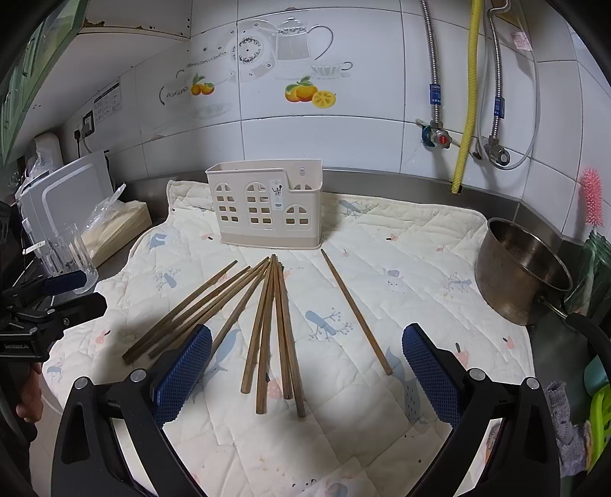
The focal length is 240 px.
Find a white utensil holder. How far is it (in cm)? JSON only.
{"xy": [266, 202], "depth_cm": 36.2}
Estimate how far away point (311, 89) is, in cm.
36.2
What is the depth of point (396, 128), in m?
0.37
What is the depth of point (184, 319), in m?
0.28
